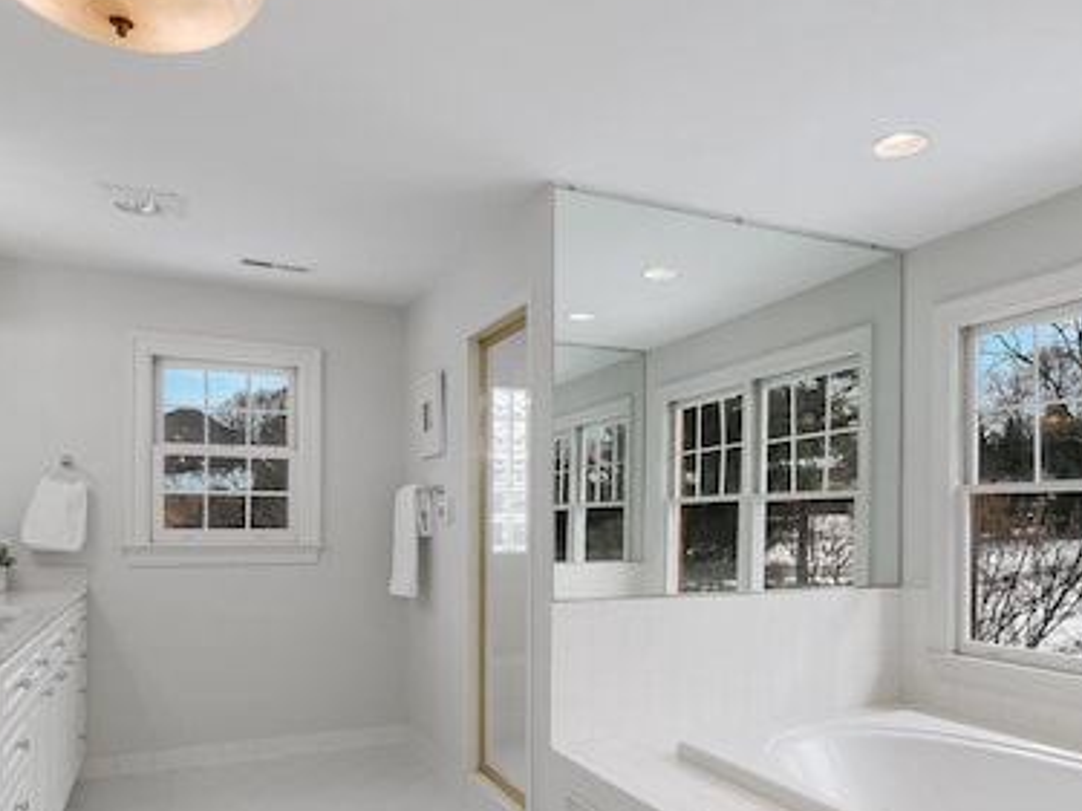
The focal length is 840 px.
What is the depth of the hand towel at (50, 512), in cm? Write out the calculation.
Opposite edges: (54, 473), (54, 552)
True size ≈ 35.3 cm
Size in the image = 552 - 473 = 79 px
Distance = focal length × true size / size in the image = 840 × 35.3 / 79 = 375.3 cm
